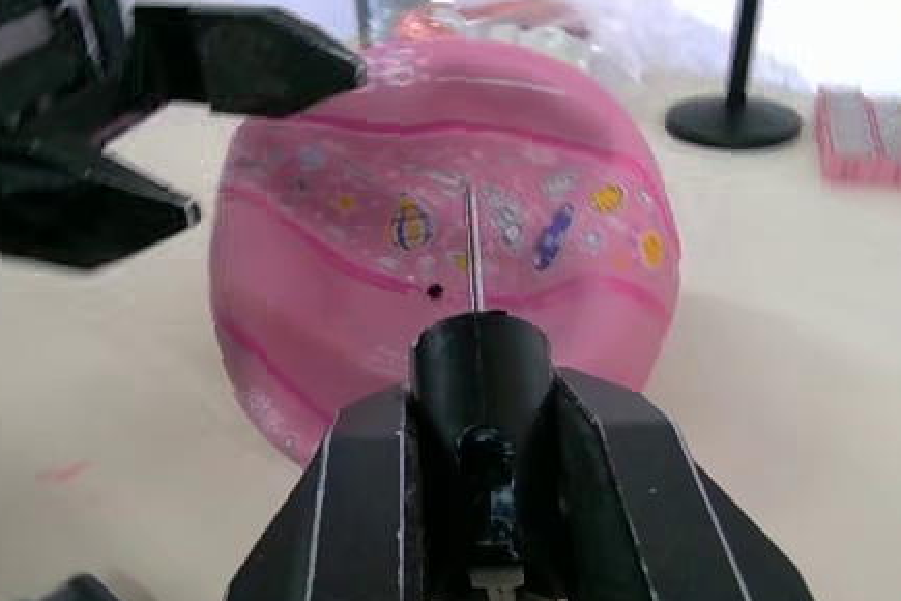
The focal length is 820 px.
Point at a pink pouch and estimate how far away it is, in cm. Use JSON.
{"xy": [338, 243], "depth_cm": 30.8}
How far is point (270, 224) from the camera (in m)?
0.30
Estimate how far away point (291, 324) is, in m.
0.28
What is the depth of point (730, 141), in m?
0.57
